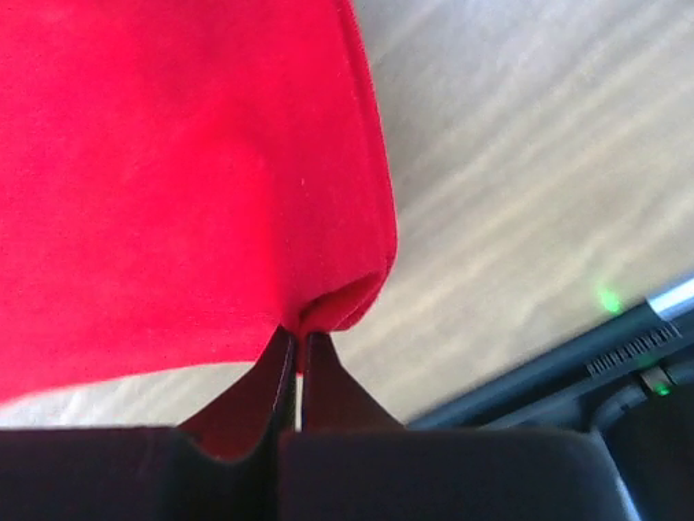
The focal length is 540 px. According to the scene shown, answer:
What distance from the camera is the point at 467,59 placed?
11.2 centimetres

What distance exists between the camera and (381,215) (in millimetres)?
136

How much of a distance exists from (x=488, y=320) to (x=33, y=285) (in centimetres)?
13.8

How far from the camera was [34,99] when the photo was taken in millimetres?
109

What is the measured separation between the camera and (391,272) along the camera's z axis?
15.6 centimetres

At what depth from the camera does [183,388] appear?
7.37 inches

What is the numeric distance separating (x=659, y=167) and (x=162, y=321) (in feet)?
0.466

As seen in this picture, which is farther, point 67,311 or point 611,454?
point 611,454

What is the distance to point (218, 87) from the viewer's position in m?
0.111

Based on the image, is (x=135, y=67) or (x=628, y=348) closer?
(x=135, y=67)

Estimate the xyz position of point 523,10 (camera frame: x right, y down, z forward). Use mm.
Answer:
(35, -49, 107)

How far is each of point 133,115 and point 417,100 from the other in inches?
2.42

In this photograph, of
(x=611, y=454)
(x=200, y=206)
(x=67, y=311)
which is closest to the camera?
(x=200, y=206)

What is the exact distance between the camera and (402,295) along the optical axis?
164 millimetres

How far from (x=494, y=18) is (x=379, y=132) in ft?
0.106

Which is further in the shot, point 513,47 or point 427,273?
point 427,273

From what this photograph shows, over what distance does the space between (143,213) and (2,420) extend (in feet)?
0.393

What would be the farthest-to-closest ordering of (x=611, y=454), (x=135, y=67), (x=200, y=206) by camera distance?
(x=611, y=454), (x=200, y=206), (x=135, y=67)

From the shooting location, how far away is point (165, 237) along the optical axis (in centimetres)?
13.8

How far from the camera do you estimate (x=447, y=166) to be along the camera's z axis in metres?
0.132

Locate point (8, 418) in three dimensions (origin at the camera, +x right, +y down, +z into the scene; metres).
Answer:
(-0.124, 0.058, 0.191)

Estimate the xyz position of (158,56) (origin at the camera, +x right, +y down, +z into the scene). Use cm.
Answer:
(-3.8, -4.1, 10.5)

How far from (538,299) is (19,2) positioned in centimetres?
15.6
